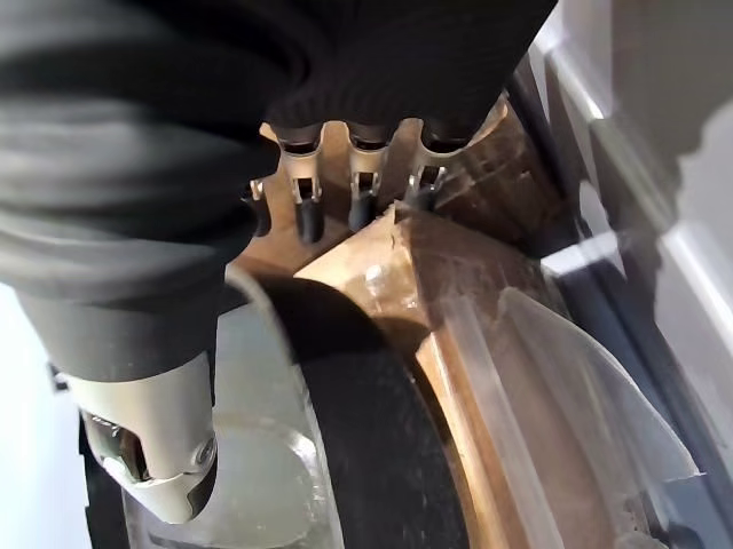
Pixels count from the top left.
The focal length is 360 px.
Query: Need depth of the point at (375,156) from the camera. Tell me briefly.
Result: Somewhere near 153 millimetres.
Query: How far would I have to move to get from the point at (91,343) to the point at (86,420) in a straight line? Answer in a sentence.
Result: It's about 25 millimetres.
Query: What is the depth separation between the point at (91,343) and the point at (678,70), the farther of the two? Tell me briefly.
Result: Roughly 29 millimetres.
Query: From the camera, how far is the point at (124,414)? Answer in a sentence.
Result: I'd say 70 millimetres.
